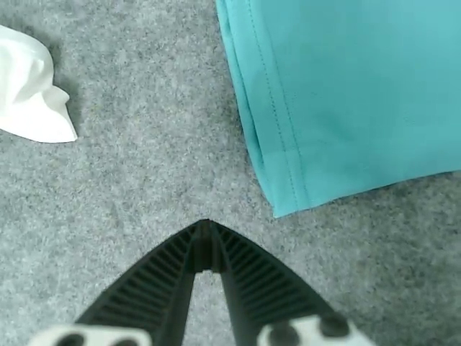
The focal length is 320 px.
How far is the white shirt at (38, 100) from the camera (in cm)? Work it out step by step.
Actual size ≈ 5.3 cm
Endpoints: (38, 41), (38, 140)
Size in pixels = 140 − 41 = 99 px
Depth = focal length × actual size / size in pixels = 320 × 5.3 / 99 = 17.1 cm
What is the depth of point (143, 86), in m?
0.181
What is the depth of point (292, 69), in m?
0.170
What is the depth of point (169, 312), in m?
0.083
